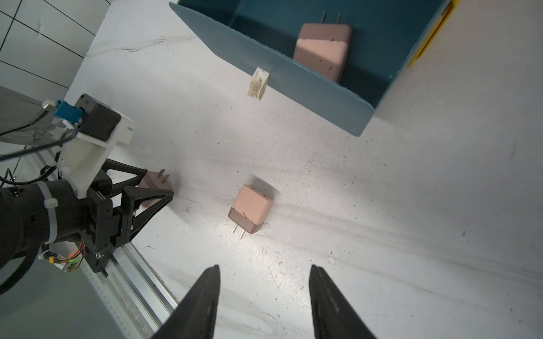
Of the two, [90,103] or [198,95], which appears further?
[198,95]

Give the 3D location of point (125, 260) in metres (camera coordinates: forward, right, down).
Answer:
(0.324, -0.239, 0.145)

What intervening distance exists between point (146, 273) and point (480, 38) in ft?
1.701

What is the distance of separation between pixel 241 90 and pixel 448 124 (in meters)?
0.256

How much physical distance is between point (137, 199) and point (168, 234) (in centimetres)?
10.7

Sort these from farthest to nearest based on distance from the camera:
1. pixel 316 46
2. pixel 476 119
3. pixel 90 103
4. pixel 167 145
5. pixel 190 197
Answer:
pixel 167 145, pixel 190 197, pixel 476 119, pixel 90 103, pixel 316 46

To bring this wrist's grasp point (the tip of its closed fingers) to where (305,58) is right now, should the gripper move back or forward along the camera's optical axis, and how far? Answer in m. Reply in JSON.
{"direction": "forward", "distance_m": 0.059}

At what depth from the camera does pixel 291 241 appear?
9.40 inches

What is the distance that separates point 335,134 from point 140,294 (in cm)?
37.1

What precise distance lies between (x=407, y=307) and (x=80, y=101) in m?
0.371

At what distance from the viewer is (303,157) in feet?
0.812

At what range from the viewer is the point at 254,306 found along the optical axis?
0.800 ft

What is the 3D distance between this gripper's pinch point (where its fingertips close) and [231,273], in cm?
18.9

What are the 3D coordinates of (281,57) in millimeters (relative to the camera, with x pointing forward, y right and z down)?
(113, 10, -62)

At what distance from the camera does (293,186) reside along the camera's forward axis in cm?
24.6

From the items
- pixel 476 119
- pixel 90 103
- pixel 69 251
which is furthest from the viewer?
pixel 69 251

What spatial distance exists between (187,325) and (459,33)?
33.6 cm

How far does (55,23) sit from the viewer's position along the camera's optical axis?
0.421 metres

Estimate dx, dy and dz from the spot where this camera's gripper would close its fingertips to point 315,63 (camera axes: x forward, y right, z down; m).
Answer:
(0.056, 0.039, -0.129)

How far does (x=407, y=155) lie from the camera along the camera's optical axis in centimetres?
21.0

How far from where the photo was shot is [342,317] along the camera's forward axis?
0.064 meters

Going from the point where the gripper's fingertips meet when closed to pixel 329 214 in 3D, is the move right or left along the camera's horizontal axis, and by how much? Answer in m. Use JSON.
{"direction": "right", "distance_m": 0.076}

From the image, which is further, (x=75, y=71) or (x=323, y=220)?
(x=75, y=71)

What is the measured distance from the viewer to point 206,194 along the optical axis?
0.288 meters

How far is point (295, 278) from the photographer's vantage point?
0.232m

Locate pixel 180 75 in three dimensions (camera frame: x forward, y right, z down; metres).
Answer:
(0.336, -0.150, -0.155)

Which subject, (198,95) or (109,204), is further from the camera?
(198,95)
